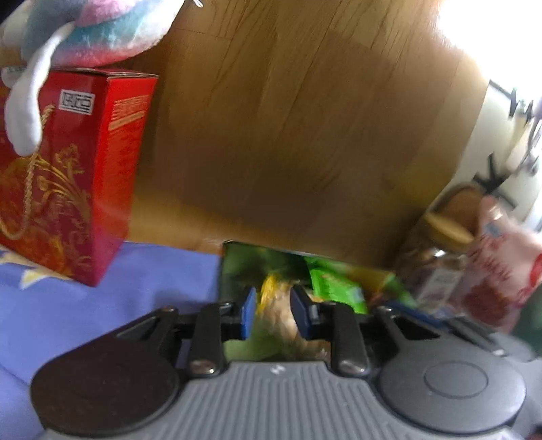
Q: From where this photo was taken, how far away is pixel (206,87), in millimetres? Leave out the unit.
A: 226
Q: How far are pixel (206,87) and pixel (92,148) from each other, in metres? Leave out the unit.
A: 0.142
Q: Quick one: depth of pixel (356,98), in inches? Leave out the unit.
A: 9.6
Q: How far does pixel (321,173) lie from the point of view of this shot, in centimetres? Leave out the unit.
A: 29.8
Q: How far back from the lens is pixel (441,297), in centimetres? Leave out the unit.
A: 31.4
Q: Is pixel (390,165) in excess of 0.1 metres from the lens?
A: yes
